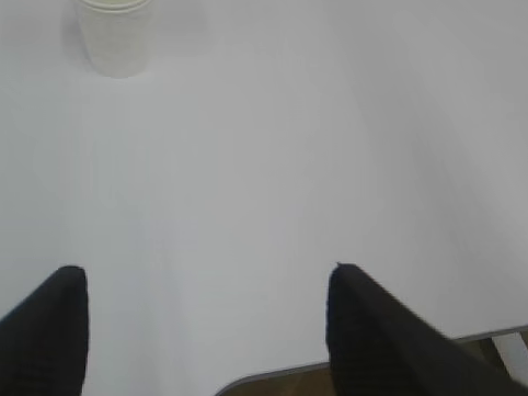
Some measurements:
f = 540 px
the paper cup side-to-side offset from the gripper axis:
6.7 cm left
fingertip advance needed to reach the paper cup:
30.5 cm
gripper-frame up/down to the paper cup:
3.6 cm up
